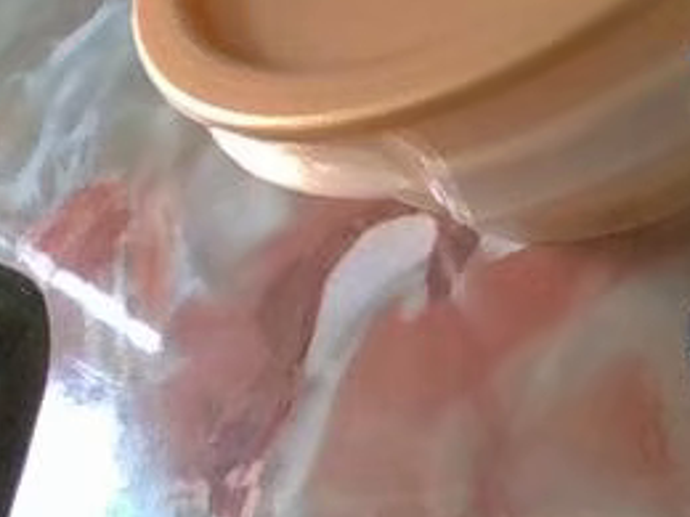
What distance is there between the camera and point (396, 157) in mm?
139

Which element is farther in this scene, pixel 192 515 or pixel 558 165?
pixel 192 515

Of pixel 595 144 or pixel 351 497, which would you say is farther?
pixel 351 497

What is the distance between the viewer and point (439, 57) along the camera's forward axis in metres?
0.131

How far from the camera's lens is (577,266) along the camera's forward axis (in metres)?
0.178

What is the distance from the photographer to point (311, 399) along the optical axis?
0.640 ft

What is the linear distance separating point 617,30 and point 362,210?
99 millimetres

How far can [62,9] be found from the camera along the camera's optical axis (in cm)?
35.2

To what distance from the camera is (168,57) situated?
16.8 centimetres

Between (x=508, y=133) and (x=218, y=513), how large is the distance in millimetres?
97

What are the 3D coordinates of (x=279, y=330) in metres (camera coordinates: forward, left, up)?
(0.210, 0.013, -0.014)

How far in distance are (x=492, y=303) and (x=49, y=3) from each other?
238mm

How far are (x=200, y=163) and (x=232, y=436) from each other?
3.16 inches

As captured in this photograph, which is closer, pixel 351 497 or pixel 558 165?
pixel 558 165

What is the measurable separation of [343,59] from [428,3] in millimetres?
14

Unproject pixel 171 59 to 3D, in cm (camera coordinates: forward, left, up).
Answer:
(16.7, 2.7, 3.1)

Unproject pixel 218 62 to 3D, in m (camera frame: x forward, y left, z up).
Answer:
(0.159, 0.019, 0.029)

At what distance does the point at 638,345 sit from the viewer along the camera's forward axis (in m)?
0.163

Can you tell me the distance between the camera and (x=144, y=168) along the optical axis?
27.0 centimetres

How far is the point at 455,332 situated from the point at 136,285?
3.55 inches

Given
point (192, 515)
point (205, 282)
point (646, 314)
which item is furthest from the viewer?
point (205, 282)

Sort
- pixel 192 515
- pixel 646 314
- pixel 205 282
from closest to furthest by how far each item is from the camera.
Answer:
pixel 646 314 < pixel 192 515 < pixel 205 282

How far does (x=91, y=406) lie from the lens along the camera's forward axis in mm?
230
